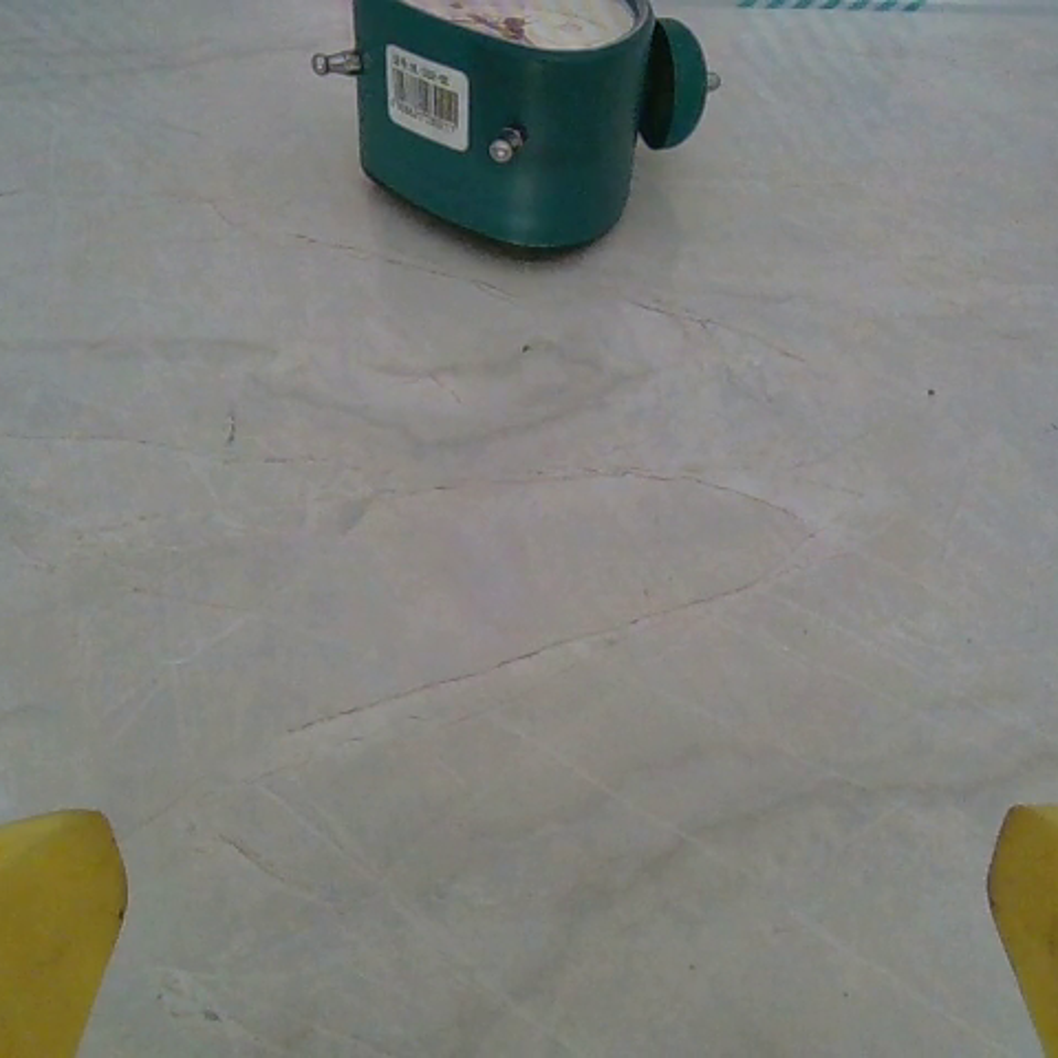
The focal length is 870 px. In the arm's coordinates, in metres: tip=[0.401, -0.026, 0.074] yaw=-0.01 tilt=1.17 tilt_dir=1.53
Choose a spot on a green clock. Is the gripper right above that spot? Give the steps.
Green clock: pixel (503, 109)
Where the gripper would land: (535, 990)
Error right in the picture ≈ -0.011 m
Error up in the picture ≈ 0.191 m
Picture right, in the arm's axes = (cos(yaw), sin(yaw)) = (cos(-0.01), sin(-0.01)) = (1.000, -0.010)
Picture up, in the arm's axes = (-sin(yaw), cos(yaw)) = (0.010, 1.000)
Move = error right × picture right + error up × picture up = -0.011 × (1.000, -0.010) + 0.191 × (0.010, 1.000) = (-0.009, 0.191) m
Goal = tip + move = (0.401, -0.026) + (-0.009, 0.191) = (0.392, 0.165) m
Length of the move = √((-0.009)² + 0.191²) = 0.191 m
Lined up (within 0.02 m)? 0.191 ≥ 0.02, so no
